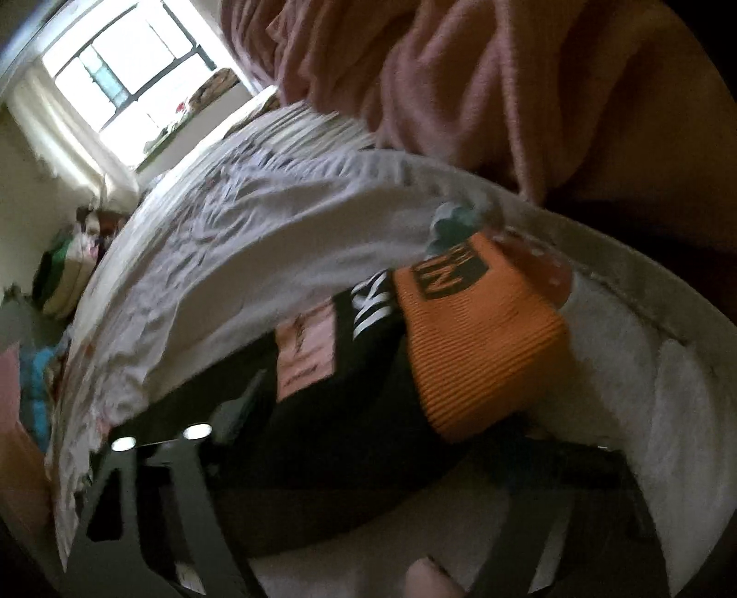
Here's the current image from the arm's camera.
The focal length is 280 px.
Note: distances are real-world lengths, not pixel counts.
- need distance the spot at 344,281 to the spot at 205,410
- around 12.1 centimeters
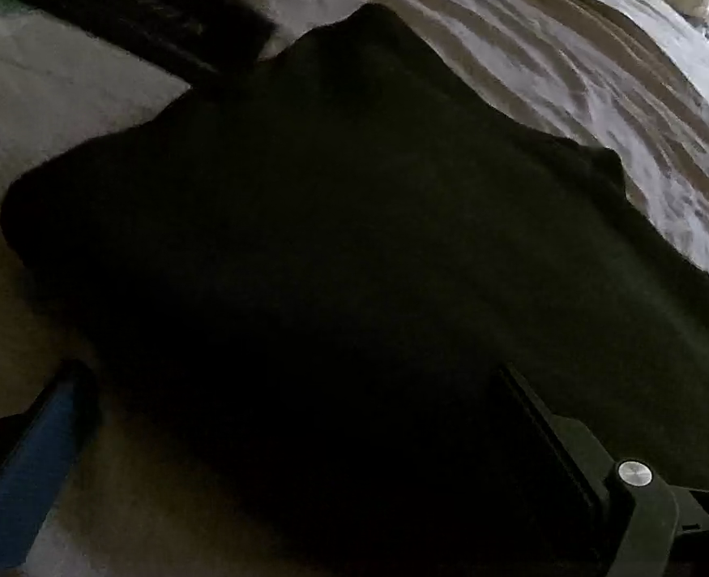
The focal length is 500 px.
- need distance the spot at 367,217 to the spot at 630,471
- around 10.1 centimeters
